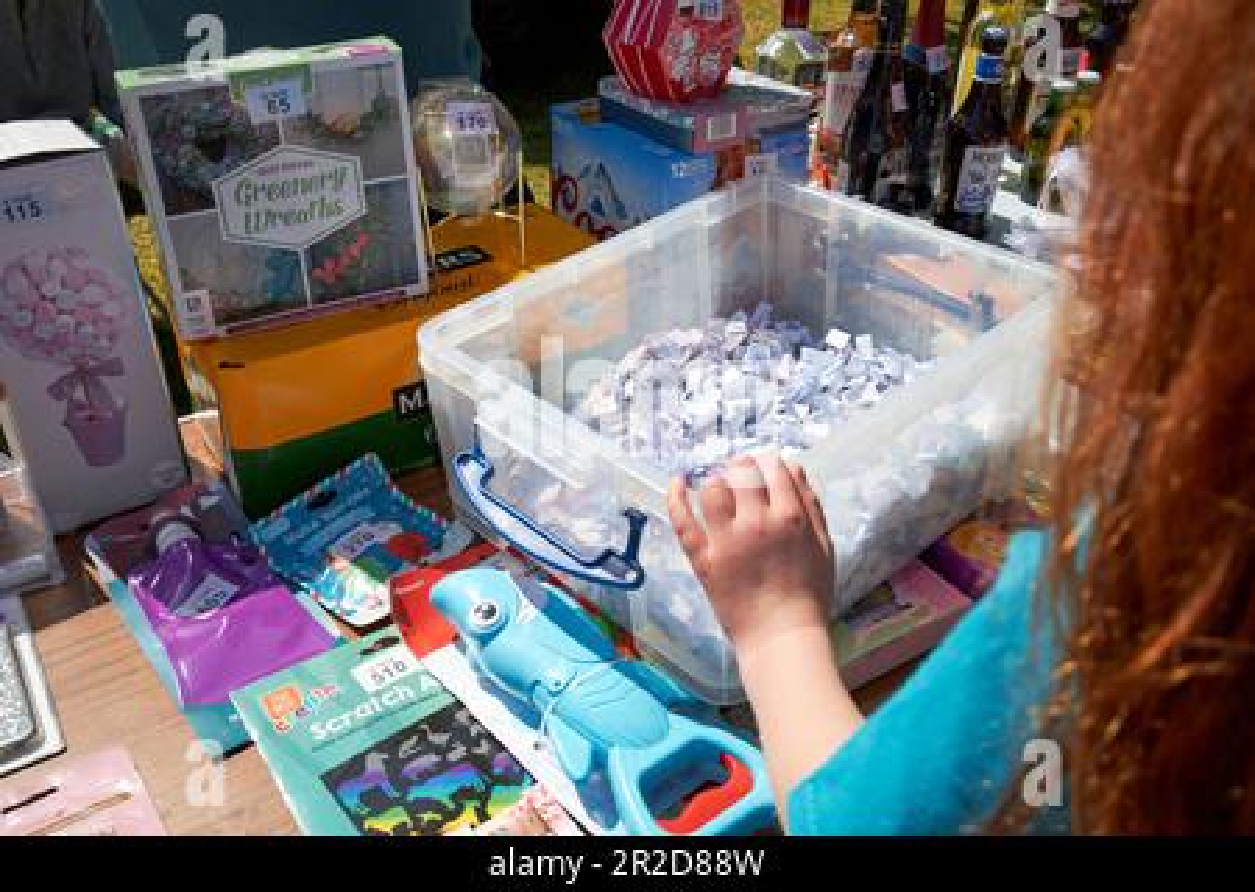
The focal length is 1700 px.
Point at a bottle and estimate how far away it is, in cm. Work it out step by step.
Position in the image: (974, 143)
Edge pixels: (960, 229), (997, 26)
Size in the image = √((997 - 960)² + (229 - 26)²) = 206 px
Physical size ≈ 20.5 cm
Depth = focal length × physical size / size in the image = 1700 × 20.5 / 206 = 169.2 cm
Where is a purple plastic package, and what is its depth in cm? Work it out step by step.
Position in the image: (207, 595)
Edge pixels: (135, 514), (277, 670)
Size in the image = √((277 - 135)² + (670 - 514)²) = 211 px
Physical size ≈ 15.8 cm
Depth = focal length × physical size / size in the image = 1700 × 15.8 / 211 = 127.3 cm
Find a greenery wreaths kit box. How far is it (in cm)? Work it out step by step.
Position in the image: (280, 182)
Edge pixels: (118, 85), (425, 271)
Size in the image = √((425 - 118)² + (271 - 85)²) = 359 px
Physical size ≈ 28.6 cm
Depth = focal length × physical size / size in the image = 1700 × 28.6 / 359 = 135.4 cm
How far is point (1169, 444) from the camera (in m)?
0.858
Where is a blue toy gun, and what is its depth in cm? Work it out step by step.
Position in the image: (609, 712)
Edge pixels: (444, 578), (768, 829)
Size in the image = √((768 - 444)² + (829 - 578)²) = 410 px
Physical size ≈ 27.6 cm
Depth = focal length × physical size / size in the image = 1700 × 27.6 / 410 = 114.4 cm
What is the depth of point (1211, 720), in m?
0.878
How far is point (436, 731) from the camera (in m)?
1.172
